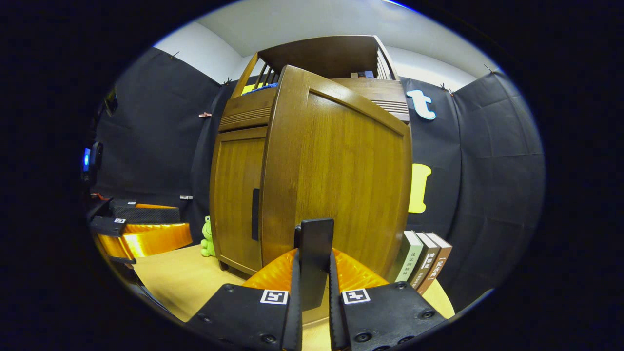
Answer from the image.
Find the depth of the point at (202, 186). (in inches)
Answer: Around 35 in.
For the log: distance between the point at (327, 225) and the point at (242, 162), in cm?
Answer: Around 36 cm.
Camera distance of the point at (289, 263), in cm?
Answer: Around 10 cm.
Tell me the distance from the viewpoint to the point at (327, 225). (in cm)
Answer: Around 12 cm.
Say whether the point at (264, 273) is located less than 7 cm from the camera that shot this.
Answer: No.
